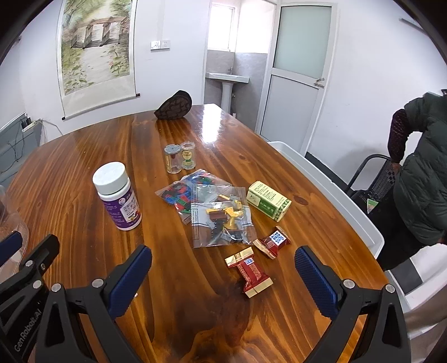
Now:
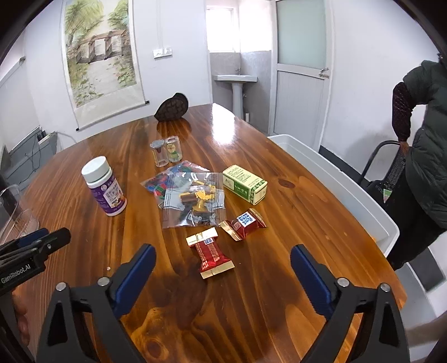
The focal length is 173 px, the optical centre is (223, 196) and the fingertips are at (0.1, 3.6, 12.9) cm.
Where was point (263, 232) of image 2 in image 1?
[288, 248]
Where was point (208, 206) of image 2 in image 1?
[238, 223]
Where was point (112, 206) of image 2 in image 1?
[128, 221]
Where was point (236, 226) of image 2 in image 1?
[269, 245]
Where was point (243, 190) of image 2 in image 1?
[269, 208]
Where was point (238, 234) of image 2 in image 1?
[272, 253]
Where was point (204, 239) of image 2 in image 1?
[243, 259]
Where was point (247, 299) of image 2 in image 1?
[285, 310]
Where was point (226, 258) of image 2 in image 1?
[266, 276]
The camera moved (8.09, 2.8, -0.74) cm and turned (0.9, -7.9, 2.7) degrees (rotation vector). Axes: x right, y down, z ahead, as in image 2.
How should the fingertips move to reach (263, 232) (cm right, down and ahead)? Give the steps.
Same point in image 1: (288, 248)
Lens distortion: too large to triangulate
Depth ≈ 22.9 cm
Right of the camera ≈ 5.5 cm
Down from the camera ≈ 5.0 cm
From the fingertips = (right, down, depth) - fingertips = (5.5, 5.0, 22.9) - (0.1, 3.6, 12.9) = (5.4, 1.4, 10.0) cm
Would the fingertips close on that exact spot? no
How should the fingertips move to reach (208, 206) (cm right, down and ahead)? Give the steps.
Same point in image 1: (238, 223)
Lens distortion: small
Corrected for the turn = (238, 223) rotated by (-0.9, 7.9, -2.7) degrees = (264, 225)
Disparity in x = 264 - 208 = 56 px
Pixels from centre = 264 - 223 = 41 px
Depth = (focal length · move right - pixels from centre · move ahead) / disparity = (173 · 8.09 - 41 · (-0.74)) / 56 = (1399.57 - (-30.34)) / 56 = 1429.91 / 56 = 25.5 cm
Right of the camera = (x - centre x) · depth / focal length = (208 - 223) · 25.5 / 173 = -2.2 cm
Down from the camera = (y - centre y) · depth / focal length = (206 - 196) · 25.5 / 173 = 1.5 cm
From the fingertips = (right, down, depth) - fingertips = (-2.2, 1.5, 25.5) - (0.1, 3.6, 12.9) = (-2.3, -2.1, 12.6) cm
Would the fingertips close on that exact spot? no
